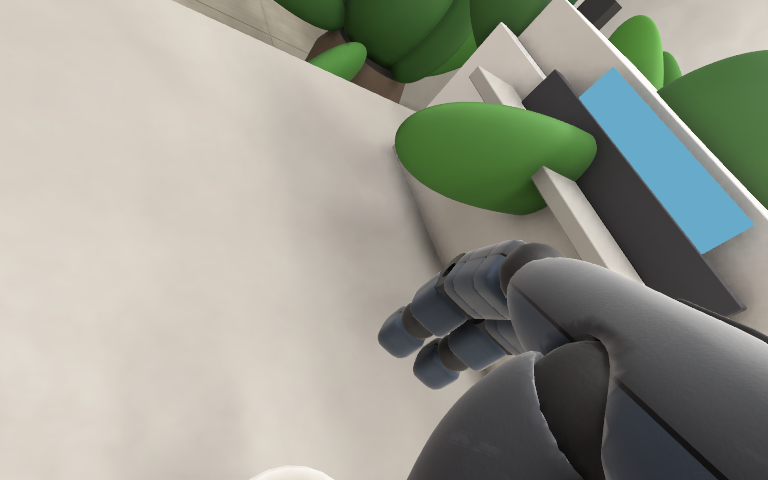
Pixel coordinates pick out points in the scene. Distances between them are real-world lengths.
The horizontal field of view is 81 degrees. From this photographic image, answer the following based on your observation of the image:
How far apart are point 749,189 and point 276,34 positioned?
270.4 cm

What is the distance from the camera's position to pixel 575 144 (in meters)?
0.51

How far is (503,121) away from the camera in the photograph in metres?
0.46

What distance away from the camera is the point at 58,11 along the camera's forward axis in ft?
1.75

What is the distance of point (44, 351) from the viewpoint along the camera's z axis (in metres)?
0.33

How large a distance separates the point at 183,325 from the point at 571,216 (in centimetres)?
39.8

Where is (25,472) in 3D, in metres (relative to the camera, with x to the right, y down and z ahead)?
(-0.224, 0.145, 0.282)

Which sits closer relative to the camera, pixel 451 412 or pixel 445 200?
pixel 451 412

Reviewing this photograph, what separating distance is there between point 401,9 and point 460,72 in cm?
134.2

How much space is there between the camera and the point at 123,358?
35.5 cm

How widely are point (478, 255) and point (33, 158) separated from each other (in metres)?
0.44

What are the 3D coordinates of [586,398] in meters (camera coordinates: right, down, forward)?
(0.028, 0.022, 0.063)

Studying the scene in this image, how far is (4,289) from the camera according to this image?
13.13 inches

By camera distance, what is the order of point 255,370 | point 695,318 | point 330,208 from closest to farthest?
point 695,318, point 255,370, point 330,208

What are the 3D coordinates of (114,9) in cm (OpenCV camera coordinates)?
(-35.7, -30.5, 59.7)

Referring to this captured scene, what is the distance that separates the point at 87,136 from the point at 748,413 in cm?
54.4

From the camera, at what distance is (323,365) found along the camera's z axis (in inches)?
18.37

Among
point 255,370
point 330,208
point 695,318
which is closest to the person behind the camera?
point 695,318

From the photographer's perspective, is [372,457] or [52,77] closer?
[372,457]

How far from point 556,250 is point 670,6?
4.63 metres

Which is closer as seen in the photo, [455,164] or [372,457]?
[372,457]

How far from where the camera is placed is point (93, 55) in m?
0.53

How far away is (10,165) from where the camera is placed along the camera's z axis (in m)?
0.39
